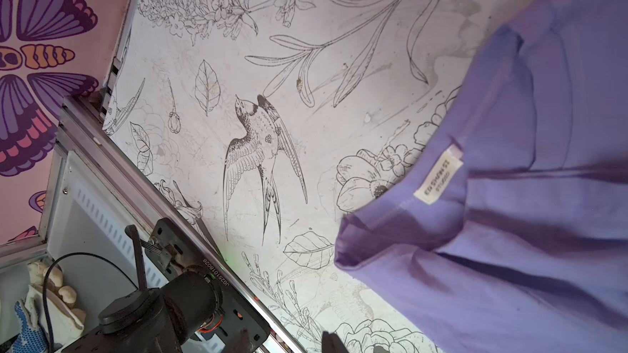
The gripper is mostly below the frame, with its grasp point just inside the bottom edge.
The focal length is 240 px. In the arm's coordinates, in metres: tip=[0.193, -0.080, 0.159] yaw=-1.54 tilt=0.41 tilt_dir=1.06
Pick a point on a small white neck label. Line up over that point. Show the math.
Small white neck label: at (437, 174)
Spot straight below the gripper: (341, 224)
Error right in the picture ~ 0.074 m
Error up in the picture ~ 0.049 m
Picture right, in the arm's axes = (cos(yaw), sin(yaw)) = (cos(-1.54), sin(-1.54)) = (0.031, -1.000)
Picture up, in the arm's axes = (-sin(yaw), cos(yaw)) = (1.000, 0.031)
Move = error right * picture right + error up * picture up = 0.074 * (0.031, -1.000) + 0.049 * (1.000, 0.031) = (0.051, -0.072) m
New position = tip + move = (0.193, -0.080) + (0.051, -0.072) = (0.244, -0.152) m
Distance to move = sqrt(0.051**2 + (-0.072)**2) = 0.088 m
Lined up to begin with (within 0.02 m)? 0.088 >= 0.02, so no
